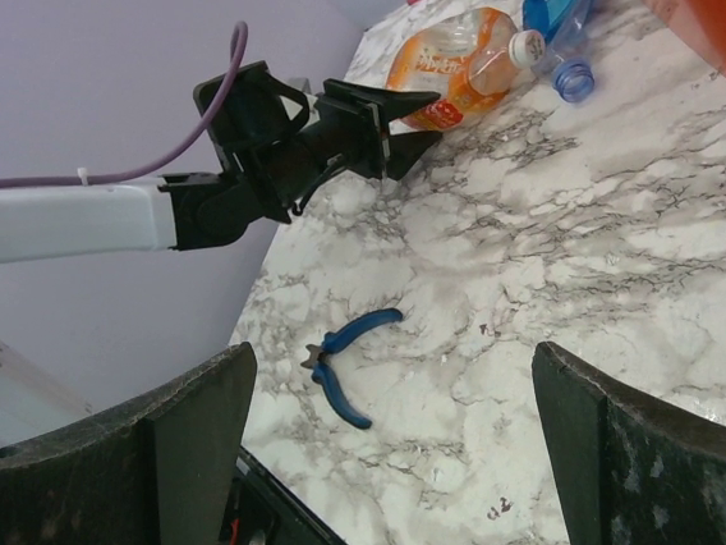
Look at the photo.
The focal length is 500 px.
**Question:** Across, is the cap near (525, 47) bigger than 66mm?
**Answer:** no

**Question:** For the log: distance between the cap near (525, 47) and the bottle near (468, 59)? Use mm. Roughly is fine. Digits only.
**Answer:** 60

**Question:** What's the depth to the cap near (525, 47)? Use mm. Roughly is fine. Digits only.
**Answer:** 449

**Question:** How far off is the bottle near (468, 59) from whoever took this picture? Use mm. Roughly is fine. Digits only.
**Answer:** 486

